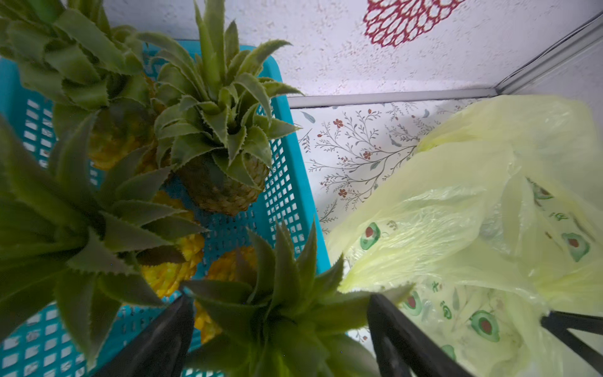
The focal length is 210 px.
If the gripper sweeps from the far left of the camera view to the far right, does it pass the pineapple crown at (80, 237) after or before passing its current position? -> Before
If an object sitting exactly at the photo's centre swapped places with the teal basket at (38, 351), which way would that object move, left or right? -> Left
